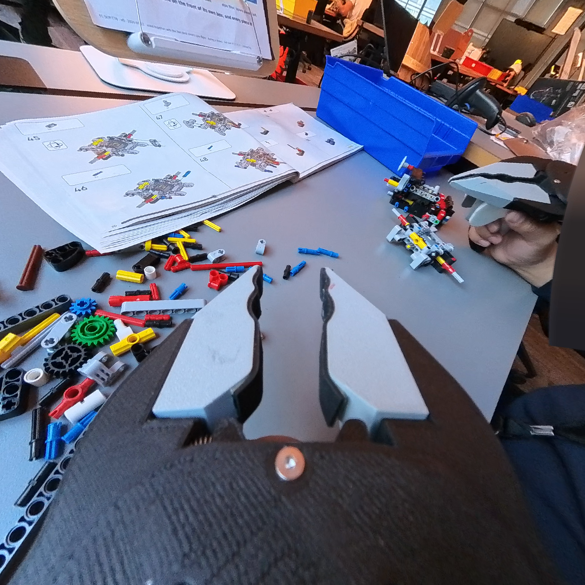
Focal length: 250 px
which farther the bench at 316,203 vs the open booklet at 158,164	bench
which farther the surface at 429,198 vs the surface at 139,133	surface at 429,198
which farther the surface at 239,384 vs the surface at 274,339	surface at 274,339
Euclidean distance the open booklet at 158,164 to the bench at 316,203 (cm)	19
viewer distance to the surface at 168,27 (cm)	33
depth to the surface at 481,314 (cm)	29
